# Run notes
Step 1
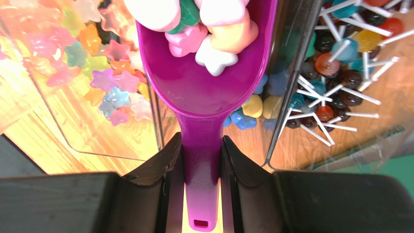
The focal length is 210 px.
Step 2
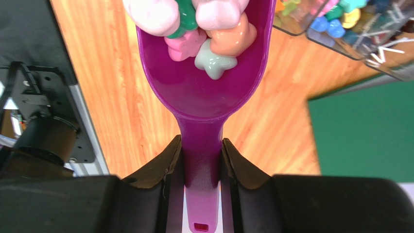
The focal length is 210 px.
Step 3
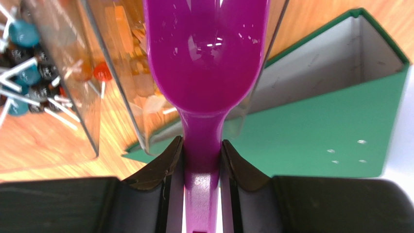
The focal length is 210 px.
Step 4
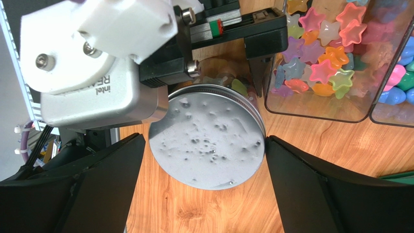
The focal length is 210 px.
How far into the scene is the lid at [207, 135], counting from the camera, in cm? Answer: ~14.5cm
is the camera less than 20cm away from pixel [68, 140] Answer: no
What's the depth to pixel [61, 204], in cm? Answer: ~6.7cm
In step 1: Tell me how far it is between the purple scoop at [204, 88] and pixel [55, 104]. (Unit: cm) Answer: ~20.3cm
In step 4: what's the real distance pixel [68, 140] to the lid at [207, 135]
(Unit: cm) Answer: ~24.0cm
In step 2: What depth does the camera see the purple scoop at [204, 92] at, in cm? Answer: ~10.1cm
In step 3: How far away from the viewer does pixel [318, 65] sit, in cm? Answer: ~21.2cm
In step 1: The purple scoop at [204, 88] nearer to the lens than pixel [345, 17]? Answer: yes
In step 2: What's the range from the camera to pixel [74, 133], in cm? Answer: ~30.5cm
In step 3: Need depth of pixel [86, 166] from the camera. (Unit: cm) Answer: ~29.1cm
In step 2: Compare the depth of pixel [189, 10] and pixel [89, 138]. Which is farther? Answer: pixel [89, 138]
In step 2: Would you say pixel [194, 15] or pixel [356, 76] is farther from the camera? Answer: pixel [356, 76]
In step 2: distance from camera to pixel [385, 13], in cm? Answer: ~22.0cm
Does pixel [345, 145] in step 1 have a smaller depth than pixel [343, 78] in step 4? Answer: no
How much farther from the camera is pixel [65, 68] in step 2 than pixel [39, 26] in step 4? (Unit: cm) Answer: 18.3cm
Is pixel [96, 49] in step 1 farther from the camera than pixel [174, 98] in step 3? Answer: yes
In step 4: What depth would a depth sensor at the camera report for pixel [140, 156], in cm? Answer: ~14.6cm
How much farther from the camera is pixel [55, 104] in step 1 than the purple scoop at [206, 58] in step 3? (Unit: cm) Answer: 12.5cm
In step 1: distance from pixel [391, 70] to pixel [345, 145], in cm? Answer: ~8.5cm
